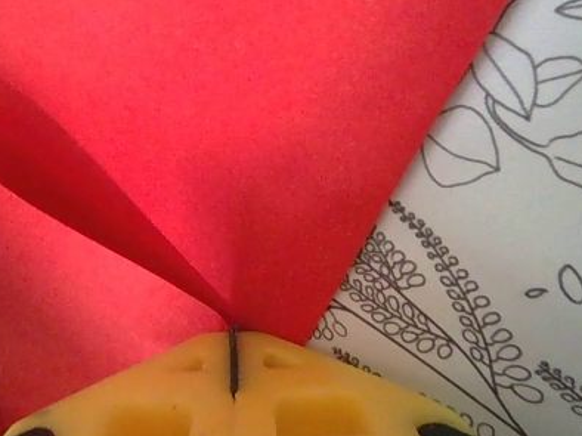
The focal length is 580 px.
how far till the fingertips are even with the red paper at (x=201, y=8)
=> 9 millimeters.
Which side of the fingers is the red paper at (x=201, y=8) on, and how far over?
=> Should be 5 millimeters left.
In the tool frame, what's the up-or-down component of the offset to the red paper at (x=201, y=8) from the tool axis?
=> Just 55 millimeters up.
